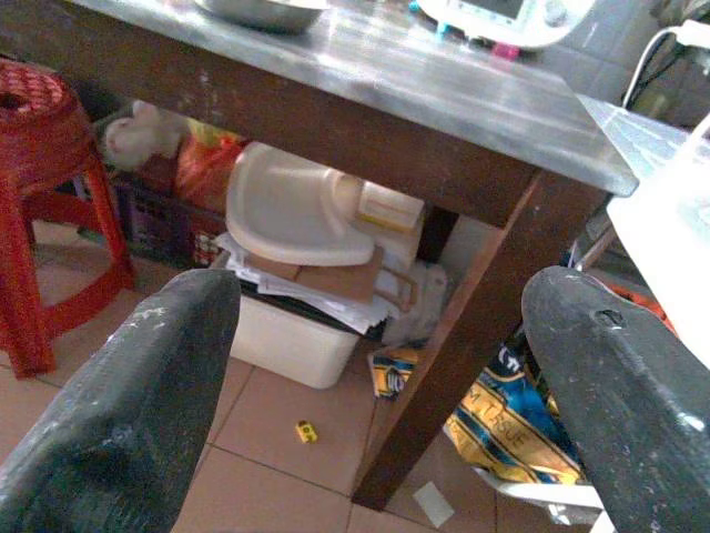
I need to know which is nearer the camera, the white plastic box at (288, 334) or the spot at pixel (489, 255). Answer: Between the white plastic box at (288, 334) and the spot at pixel (489, 255), the one more in the foreground is the spot at pixel (489, 255).
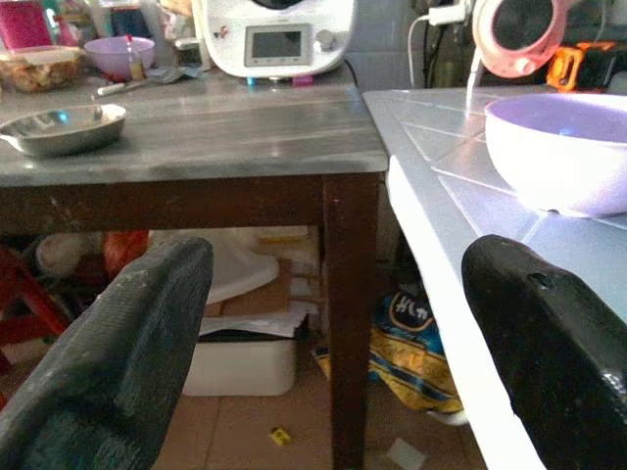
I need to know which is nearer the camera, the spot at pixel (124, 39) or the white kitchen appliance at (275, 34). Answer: Between the spot at pixel (124, 39) and the white kitchen appliance at (275, 34), the one more in the foreground is the white kitchen appliance at (275, 34).
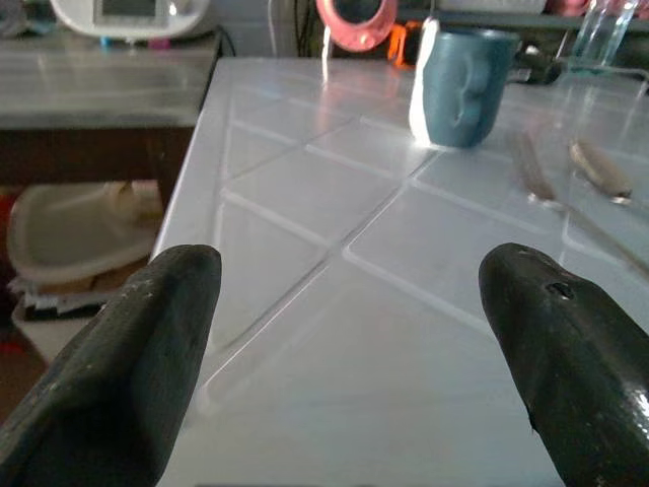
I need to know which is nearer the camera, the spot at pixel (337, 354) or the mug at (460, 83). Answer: Between the spot at pixel (337, 354) and the mug at (460, 83), the one more in the foreground is the spot at pixel (337, 354).
